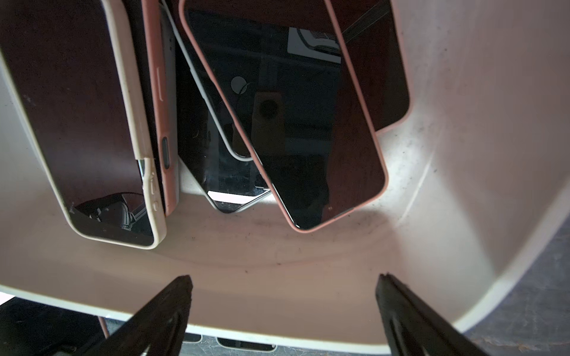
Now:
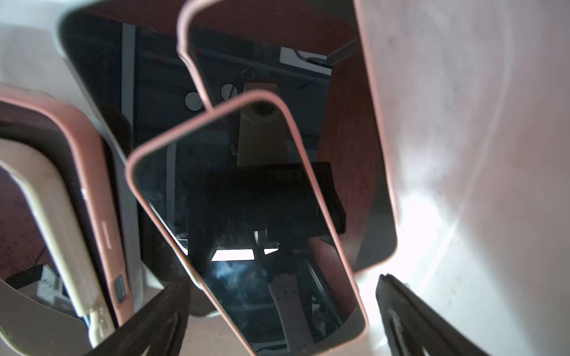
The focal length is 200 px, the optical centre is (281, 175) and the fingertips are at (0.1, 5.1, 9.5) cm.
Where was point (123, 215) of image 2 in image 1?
[167, 75]
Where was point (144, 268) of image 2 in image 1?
[180, 164]
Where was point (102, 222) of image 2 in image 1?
[157, 69]
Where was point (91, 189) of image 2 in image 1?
[150, 32]
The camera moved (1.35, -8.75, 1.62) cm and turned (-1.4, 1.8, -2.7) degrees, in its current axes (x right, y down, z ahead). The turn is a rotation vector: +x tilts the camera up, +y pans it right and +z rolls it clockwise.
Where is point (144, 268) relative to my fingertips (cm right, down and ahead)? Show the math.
Same point in image 1: (180, 164)
Lens distortion: small
With the camera's turn undone = (180, 164) rotated by (1.4, -1.8, 2.7) degrees = (173, 154)
Parallax in y = 154 - 268 = -114 px
Pixels from centre = 154 - 175 = -21 px
Depth = (focal length · move down - pixels from centre · move ahead) / parallax = (200 · (-8.75) - (-21) · 1.62) / (-114) = (-1750 - (-34.02)) / (-114) = -1715.98 / (-114) = 15.1 cm
Right of the camera ≈ -10.4 cm
Down from the camera ≈ 6.5 cm
From the fingertips = (right, down, depth) - fingertips = (-10.4, 6.5, 15.1) - (0.1, 5.1, 9.5) = (-10.5, 1.4, 5.6) cm
Would closing now pinch that exact spot? no
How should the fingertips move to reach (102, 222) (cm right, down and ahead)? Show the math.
Same point in image 1: (157, 69)
Lens distortion: small
With the camera's turn undone = (157, 69) rotated by (1.4, -1.8, 2.7) degrees = (152, 54)
Parallax in y = 54 - 222 = -168 px
Pixels from centre = 54 - 175 = -121 px
Depth = (focal length · move down - pixels from centre · move ahead) / parallax = (200 · (-8.75) - (-121) · 1.62) / (-168) = (-1750 - (-196.02)) / (-168) = -1553.98 / (-168) = 9.2 cm
Right of the camera ≈ -8.3 cm
Down from the camera ≈ 2.0 cm
From the fingertips = (right, down, depth) - fingertips = (-8.3, 2.0, 9.2) - (0.1, 5.1, 9.5) = (-8.4, -3.1, -0.3) cm
Would closing now pinch that exact spot? no
